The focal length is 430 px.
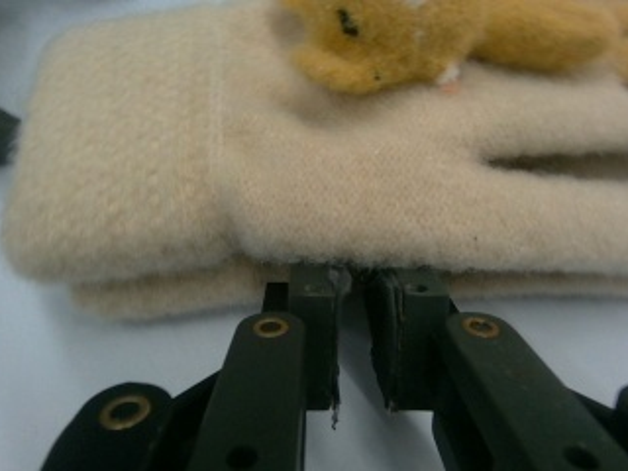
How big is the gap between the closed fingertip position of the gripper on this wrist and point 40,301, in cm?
8.7

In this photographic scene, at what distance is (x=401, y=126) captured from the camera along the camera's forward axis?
8.5cm

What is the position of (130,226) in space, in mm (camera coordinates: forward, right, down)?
(80, -34, -2)

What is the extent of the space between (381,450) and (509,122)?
0.253 feet

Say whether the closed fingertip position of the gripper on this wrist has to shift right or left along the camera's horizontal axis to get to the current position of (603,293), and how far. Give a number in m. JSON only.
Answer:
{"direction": "right", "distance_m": 0.055}

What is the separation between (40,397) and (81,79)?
0.079 metres

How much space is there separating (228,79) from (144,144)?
0.075ft

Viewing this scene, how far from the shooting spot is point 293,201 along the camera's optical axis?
0.255 feet

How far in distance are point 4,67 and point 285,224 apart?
0.539ft

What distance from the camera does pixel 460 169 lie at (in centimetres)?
8.1

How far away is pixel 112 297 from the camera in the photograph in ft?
0.311

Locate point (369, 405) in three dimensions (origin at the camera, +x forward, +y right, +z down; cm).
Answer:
(9.2, 1.2, 3.7)

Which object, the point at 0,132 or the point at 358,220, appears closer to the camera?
the point at 358,220

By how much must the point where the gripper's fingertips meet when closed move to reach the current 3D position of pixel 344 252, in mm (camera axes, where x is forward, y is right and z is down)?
(-30, -2, -3)

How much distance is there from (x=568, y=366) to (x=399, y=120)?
6.3 cm

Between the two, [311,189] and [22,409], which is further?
[22,409]

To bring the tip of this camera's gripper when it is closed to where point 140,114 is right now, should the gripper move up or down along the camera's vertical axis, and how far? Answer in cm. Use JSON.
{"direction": "up", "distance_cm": 3.1}

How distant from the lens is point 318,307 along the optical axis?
0.246 feet

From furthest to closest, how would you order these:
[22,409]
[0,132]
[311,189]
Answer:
1. [0,132]
2. [22,409]
3. [311,189]

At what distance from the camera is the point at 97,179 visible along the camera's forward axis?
8.0cm

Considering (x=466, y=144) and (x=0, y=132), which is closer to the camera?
(x=466, y=144)

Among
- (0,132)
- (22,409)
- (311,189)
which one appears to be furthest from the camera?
(0,132)

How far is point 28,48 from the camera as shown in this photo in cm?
17.5

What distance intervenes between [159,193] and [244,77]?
32 millimetres

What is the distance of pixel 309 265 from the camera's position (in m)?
0.085

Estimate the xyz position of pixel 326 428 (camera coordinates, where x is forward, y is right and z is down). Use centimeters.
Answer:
(9.5, 0.3, 4.3)

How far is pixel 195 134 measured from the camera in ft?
0.273
